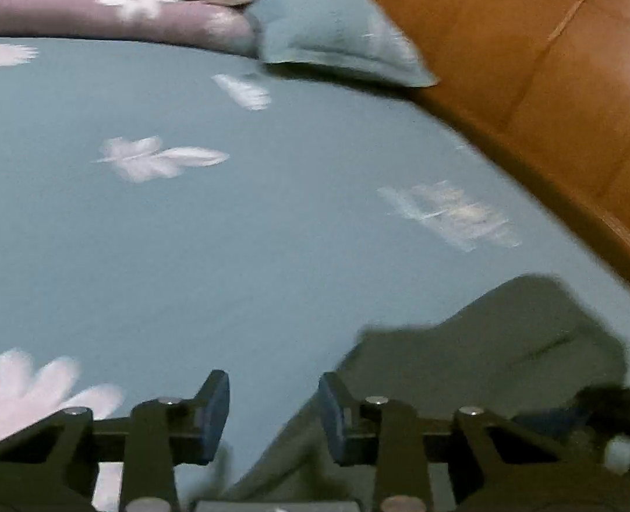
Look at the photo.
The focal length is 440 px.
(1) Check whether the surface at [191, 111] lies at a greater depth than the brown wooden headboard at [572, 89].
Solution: nope
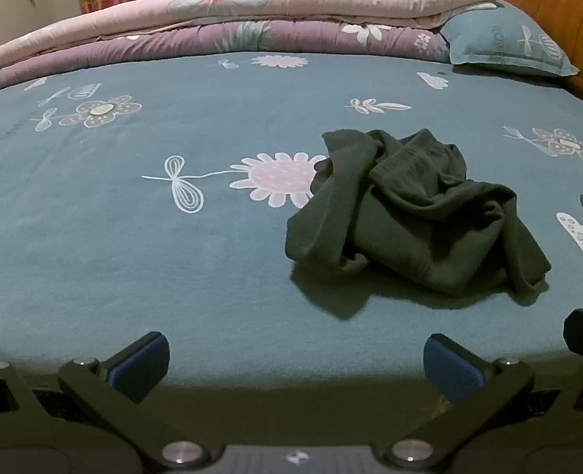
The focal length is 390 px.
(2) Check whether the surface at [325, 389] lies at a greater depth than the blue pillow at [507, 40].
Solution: nope
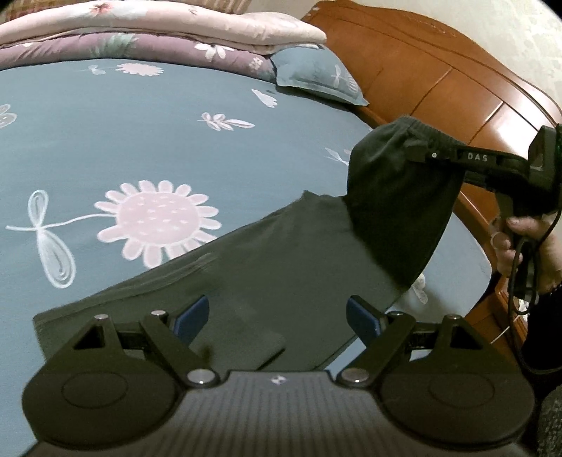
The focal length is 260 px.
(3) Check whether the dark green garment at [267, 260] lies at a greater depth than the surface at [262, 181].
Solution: nope
